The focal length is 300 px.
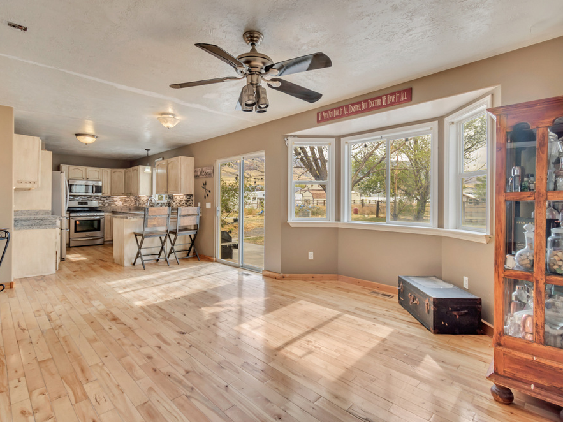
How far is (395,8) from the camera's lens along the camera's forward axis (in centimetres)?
195

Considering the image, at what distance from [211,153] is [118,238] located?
2273 mm

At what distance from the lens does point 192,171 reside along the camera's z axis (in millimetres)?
6171

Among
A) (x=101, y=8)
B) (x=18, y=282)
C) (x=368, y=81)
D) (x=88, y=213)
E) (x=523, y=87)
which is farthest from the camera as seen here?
(x=88, y=213)

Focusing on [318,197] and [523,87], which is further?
[318,197]

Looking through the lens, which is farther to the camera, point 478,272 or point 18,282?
point 18,282

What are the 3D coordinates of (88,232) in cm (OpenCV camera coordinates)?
(-478, 53, 730)

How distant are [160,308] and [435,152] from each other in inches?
139

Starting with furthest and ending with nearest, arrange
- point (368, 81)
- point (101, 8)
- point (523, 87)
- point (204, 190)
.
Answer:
point (204, 190), point (368, 81), point (523, 87), point (101, 8)

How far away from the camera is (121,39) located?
7.48 feet

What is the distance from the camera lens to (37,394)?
175cm

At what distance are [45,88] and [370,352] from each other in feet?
13.7

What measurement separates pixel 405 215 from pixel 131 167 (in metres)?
7.35

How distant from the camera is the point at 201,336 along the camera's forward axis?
2.50 m

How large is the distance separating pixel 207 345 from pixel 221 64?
2.40 m

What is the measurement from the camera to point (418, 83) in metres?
3.00

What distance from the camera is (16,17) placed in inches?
79.1

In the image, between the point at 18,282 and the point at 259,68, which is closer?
the point at 259,68

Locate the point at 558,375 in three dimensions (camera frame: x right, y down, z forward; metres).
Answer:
(1.47, 0.87, 1.59)

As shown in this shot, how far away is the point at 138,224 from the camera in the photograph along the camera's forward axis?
5.29 metres

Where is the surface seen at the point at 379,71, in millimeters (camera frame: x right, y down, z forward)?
(929, -1328, 2837)

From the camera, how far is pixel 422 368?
81.4 inches

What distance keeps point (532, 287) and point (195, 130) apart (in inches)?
192
